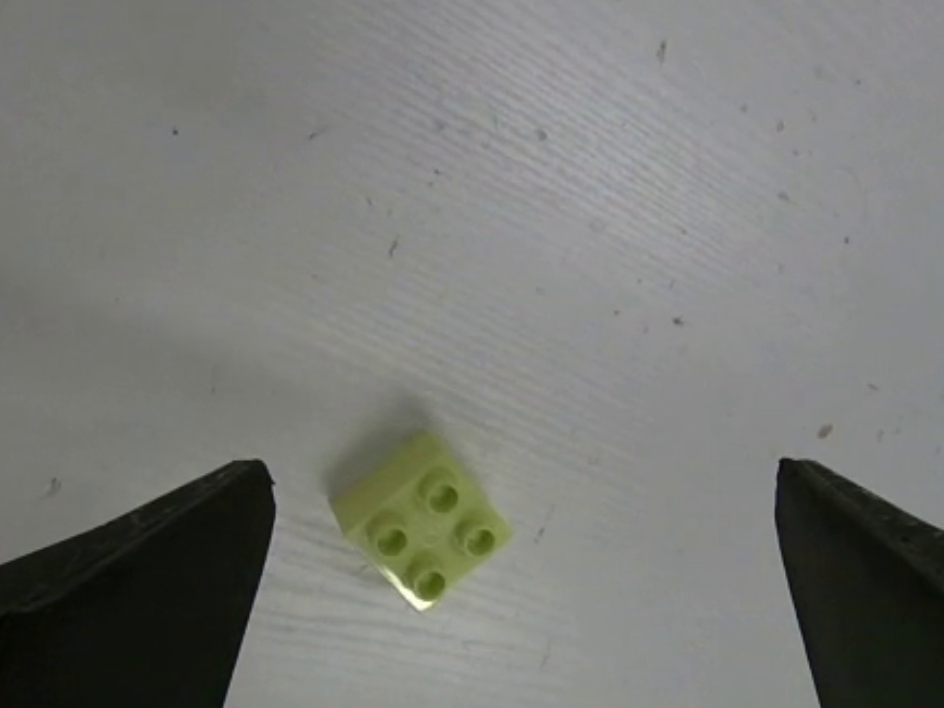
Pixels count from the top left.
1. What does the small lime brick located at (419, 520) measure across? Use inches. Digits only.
1.2
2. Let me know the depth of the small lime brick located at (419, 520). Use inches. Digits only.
8.2
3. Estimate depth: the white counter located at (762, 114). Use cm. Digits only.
23.9
